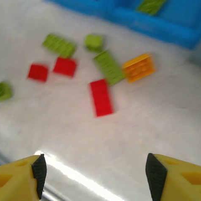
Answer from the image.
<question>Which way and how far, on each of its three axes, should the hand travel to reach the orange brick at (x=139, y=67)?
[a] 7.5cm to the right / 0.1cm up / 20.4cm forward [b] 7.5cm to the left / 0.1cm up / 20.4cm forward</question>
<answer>[a]</answer>
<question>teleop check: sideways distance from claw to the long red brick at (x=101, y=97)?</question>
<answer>1.2cm to the right</answer>
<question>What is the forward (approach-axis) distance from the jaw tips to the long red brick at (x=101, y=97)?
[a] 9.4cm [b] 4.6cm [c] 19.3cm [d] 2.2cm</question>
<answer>[c]</answer>
